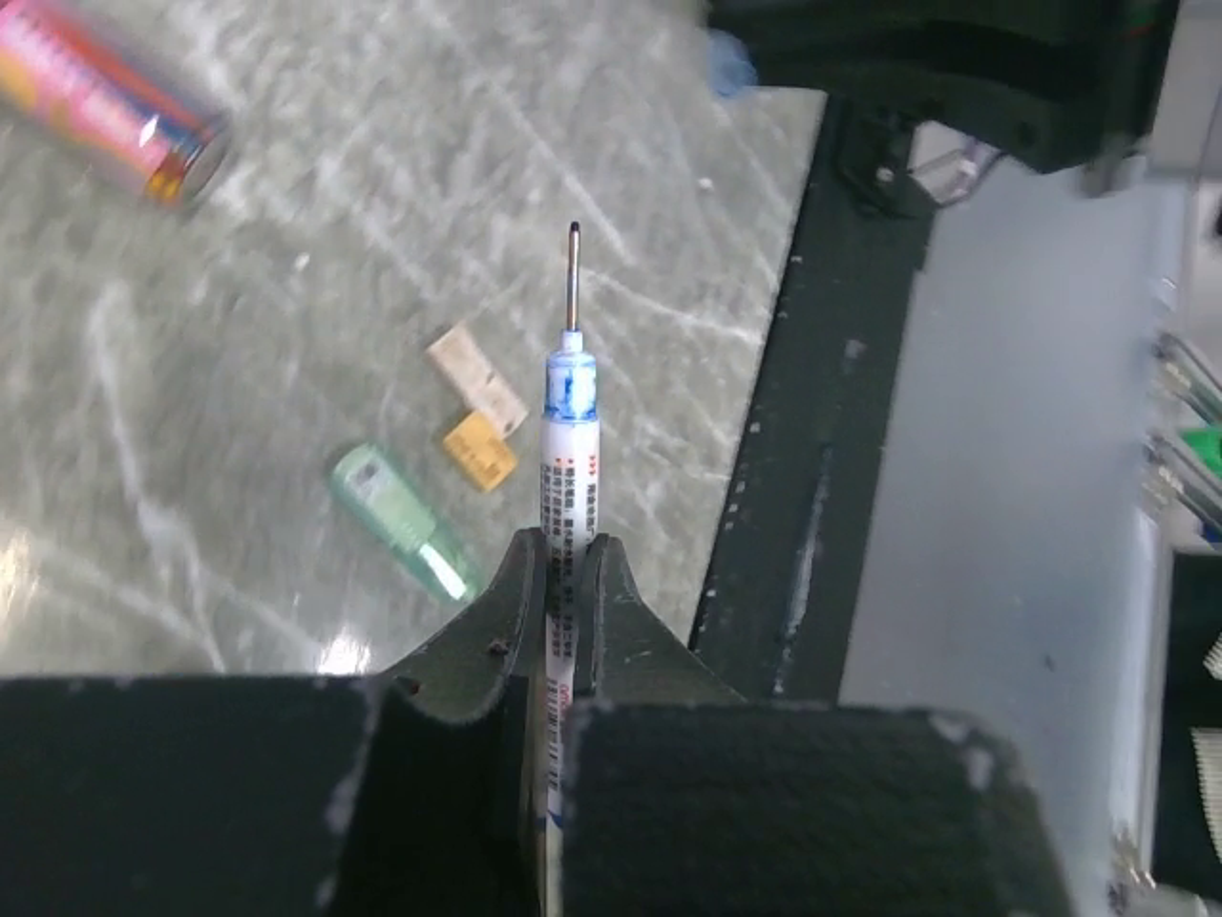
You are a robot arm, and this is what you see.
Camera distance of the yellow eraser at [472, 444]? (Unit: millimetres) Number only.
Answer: 341
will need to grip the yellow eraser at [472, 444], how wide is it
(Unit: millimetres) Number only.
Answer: 32
